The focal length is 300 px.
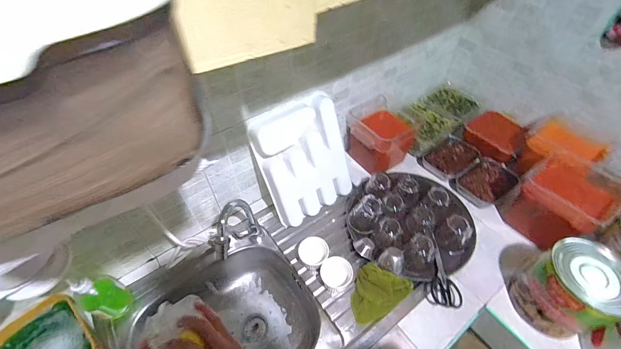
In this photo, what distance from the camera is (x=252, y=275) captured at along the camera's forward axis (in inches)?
34.99

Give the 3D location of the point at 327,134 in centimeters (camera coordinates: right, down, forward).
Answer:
(4.7, -10.6, 79.2)

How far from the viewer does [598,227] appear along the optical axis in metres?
0.65

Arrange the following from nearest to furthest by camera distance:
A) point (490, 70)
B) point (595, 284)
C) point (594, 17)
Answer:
point (595, 284) < point (594, 17) < point (490, 70)

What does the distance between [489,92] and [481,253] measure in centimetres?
60.2

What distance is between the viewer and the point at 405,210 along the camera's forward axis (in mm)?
802

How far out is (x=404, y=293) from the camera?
0.71m

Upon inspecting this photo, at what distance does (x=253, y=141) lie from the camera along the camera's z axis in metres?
0.70

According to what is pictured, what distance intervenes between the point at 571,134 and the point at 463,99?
1.144ft

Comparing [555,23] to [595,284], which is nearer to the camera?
[595,284]

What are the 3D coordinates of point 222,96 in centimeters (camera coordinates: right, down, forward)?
(-18.2, -16.3, 61.4)

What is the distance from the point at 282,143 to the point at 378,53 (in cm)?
37.9

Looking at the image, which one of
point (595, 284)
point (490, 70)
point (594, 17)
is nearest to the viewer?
point (595, 284)

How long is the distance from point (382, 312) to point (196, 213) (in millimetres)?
526

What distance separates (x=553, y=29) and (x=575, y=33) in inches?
2.08

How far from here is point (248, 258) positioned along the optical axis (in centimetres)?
89.5

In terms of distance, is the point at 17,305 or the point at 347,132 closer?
the point at 17,305

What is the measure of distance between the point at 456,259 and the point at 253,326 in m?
0.57

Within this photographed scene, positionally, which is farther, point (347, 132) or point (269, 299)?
point (347, 132)

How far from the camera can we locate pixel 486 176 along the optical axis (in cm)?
93.9

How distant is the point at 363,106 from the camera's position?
0.94 m

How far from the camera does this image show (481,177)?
91.8 cm

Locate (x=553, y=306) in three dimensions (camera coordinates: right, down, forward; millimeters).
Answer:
(496, 271, 604)
